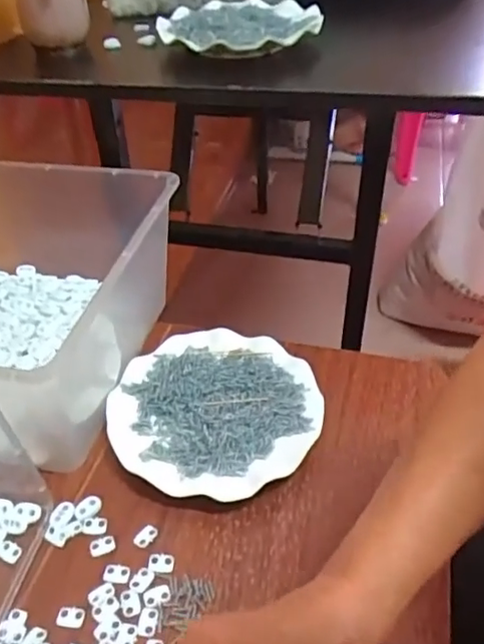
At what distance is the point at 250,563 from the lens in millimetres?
424

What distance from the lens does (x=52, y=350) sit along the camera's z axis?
597mm

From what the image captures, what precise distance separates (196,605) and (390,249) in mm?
1915

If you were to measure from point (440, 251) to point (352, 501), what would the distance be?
0.852m

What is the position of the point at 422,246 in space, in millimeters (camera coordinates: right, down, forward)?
(429, -178, 1411)

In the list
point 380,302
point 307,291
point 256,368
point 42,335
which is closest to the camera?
point 256,368

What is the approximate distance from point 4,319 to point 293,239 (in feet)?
1.293

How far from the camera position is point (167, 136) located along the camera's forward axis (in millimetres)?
760

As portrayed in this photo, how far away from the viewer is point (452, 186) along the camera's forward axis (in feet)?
3.662

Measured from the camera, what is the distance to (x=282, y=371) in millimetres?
542

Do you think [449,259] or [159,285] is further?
[449,259]

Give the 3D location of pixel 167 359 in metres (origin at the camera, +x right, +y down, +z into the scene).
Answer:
(-0.072, 0.036, 0.561)

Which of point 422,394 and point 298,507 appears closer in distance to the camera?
point 298,507

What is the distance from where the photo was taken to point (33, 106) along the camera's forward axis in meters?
0.641

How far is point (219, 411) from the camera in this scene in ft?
1.688

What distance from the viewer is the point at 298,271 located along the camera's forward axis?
3.585ft

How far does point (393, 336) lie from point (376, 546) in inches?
45.82

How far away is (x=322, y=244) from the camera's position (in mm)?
794

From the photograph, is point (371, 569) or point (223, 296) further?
point (223, 296)

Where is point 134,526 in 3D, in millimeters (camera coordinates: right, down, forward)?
(-84, 160, 448)

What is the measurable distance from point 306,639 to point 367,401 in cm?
32.3

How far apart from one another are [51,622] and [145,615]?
0.065 metres

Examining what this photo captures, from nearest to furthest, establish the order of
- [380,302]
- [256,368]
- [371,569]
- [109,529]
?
[371,569] < [109,529] < [256,368] < [380,302]
